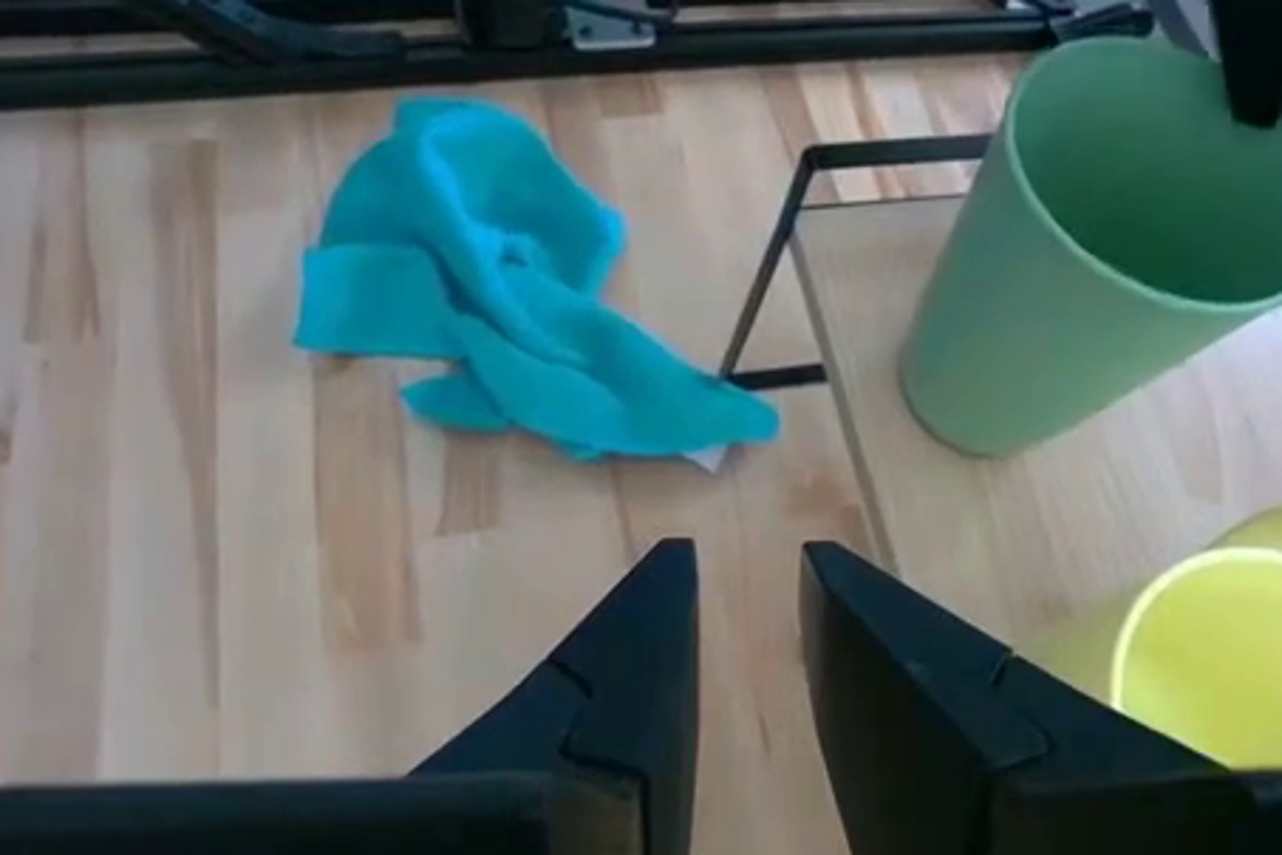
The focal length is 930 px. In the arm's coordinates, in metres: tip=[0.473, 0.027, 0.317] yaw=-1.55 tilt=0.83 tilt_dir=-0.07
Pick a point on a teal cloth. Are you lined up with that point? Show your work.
Teal cloth: at (522, 287)
Where the gripper would land if lowered vertically: (630, 803)
Error right in the image ≈ -0.063 m
Error up in the image ≈ 0.231 m
Image right, in the arm's axes = (cos(yaw), sin(yaw)) = (cos(-1.55), sin(-1.55)) = (0.021, -1.000)
Image up, in the arm's axes = (-sin(yaw), cos(yaw)) = (1.000, 0.021)
Move = error right × image right + error up × image up = -0.063 × (0.021, -1.000) + 0.231 × (1.000, 0.021) = (0.230, 0.068) m
Target = tip + move = (0.473, 0.027) + (0.230, 0.068) = (0.703, 0.095) m
Length of the move = √(0.230² + 0.068²) = 0.240 m
Lined up (within 0.02 m)? 0.240 ≥ 0.02, so no
